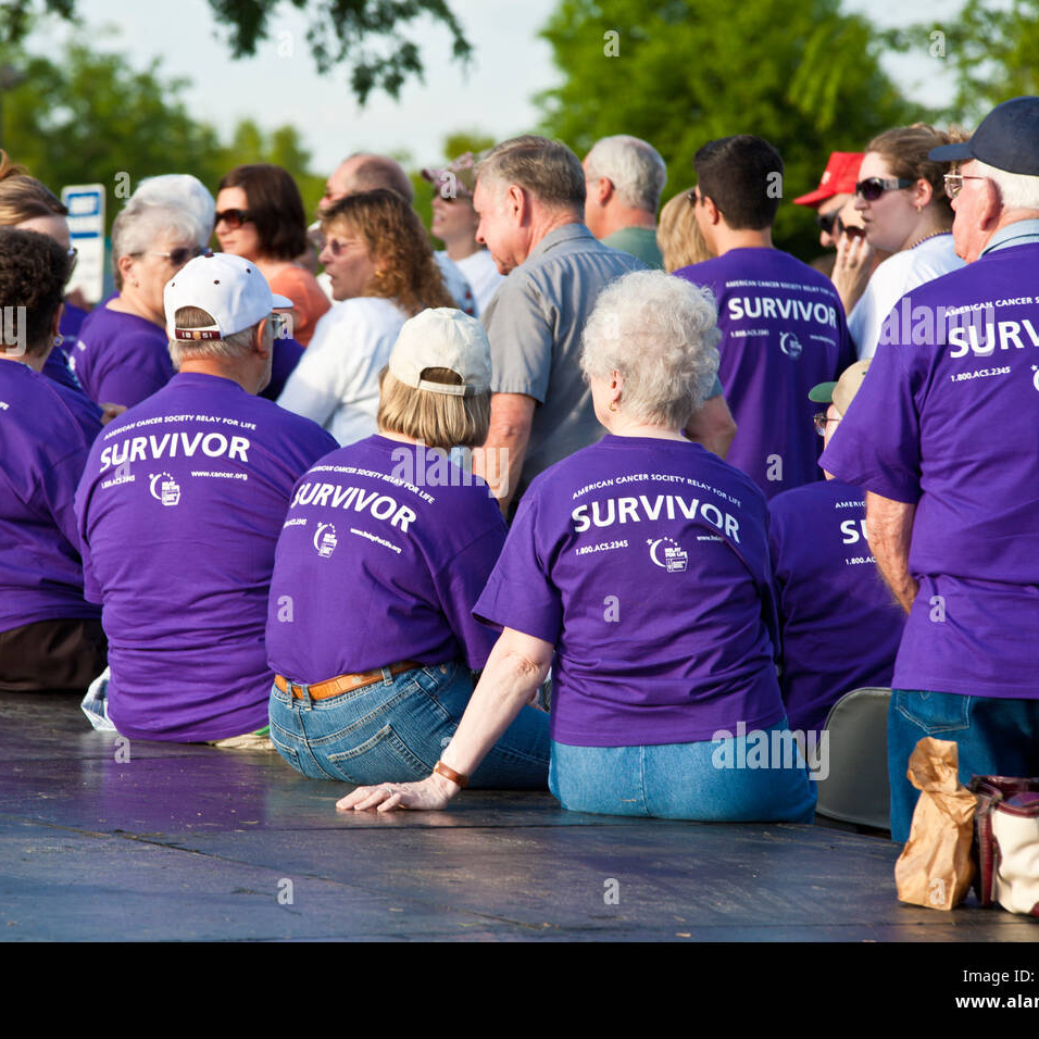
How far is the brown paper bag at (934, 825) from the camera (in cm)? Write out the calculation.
Endpoints: (950, 740), (928, 908)
Physical span: about 35.1 cm
Span in pixels = sqrt((950 - 928)^2 + (908 - 740)^2) = 169 px
Focal length: about 1860 px
Depth = focal length * physical span / span in pixels = 1860 * 35.1 / 169 = 386.3 cm
